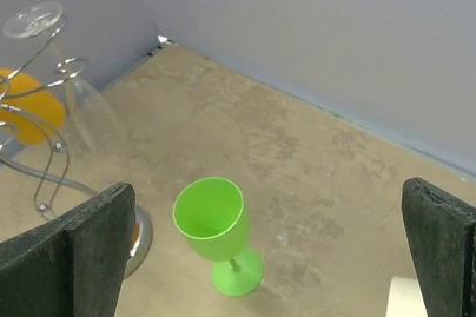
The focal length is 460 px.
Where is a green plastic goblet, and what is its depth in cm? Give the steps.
Location: (210, 216)
Endpoints: (193, 246), (248, 228)
Size in the image = sqrt((248 - 193)^2 + (246 - 228)^2) = 58 px
Actual size: about 6.7 cm
Distance = focal length * actual size / size in the image = 460 * 6.7 / 58 = 53.1 cm
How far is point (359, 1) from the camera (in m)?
0.65
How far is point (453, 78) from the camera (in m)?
0.63
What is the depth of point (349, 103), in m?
0.81
